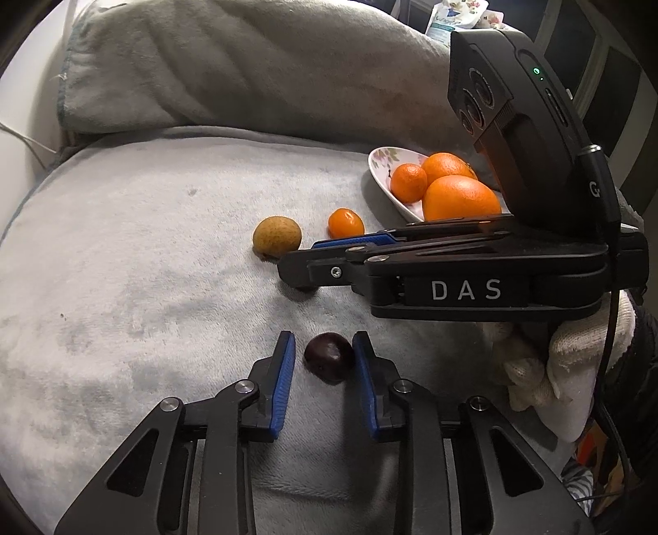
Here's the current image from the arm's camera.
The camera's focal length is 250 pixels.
> Which object lies further away from the lens, pixel (149, 365) or pixel (272, 159)?
pixel (272, 159)
> depth from camera for pixel (509, 356)
Use centimeters. Roughly is fine.
9 cm
> How far is pixel (330, 347) from pixel (293, 210)? Use centimeters. Roughly is fine.
12 cm
> Of pixel (330, 347) and pixel (455, 206), which one is farther from the camera?
pixel (455, 206)
> Distance of pixel (293, 210) from the lens? Use centimeters. Roughly is fine.
19 cm
